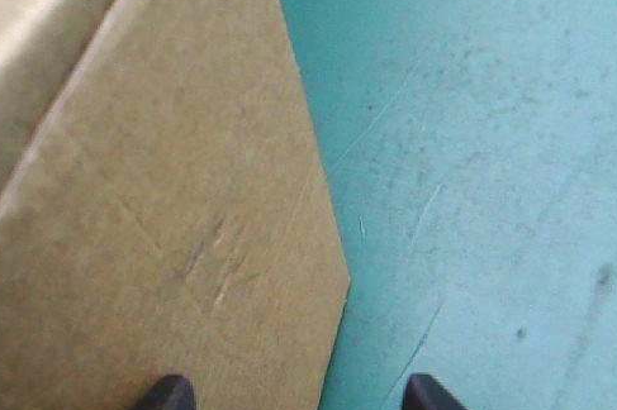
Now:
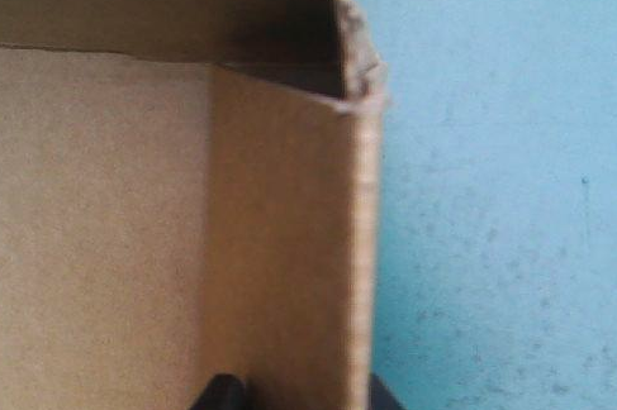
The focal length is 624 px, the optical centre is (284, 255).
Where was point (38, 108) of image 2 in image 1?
out of view
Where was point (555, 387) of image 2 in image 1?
[574, 94]
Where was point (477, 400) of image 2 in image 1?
[512, 109]
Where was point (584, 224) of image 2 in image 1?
out of view
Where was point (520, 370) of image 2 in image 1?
[547, 83]
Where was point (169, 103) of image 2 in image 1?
out of view
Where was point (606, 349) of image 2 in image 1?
out of view
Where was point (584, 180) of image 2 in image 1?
out of view
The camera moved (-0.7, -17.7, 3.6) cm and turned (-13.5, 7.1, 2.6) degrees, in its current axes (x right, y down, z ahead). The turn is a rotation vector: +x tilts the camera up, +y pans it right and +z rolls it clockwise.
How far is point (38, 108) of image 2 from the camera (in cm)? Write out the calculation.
In image 1: out of view, so can't triangulate
Depth by eye ≈ 22.3 cm
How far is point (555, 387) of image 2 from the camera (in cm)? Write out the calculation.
In image 1: (574, 94)
Lens distortion: small
Without the rotation = (574, 94) rotated by (13.5, -7.1, -2.6) degrees = (496, -76)
Parallax in y = -76 - 387 = -463 px
Pixels from centre = -76 - 255 = -331 px
Depth = (focal length · move down - pixels from centre · move ahead) / parallax = (624 · (-17.7) - (-331) · 3.6) / (-463) = (-11044.8 - (-1191.6)) / (-463) = -9853.2 / (-463) = 21.3 cm
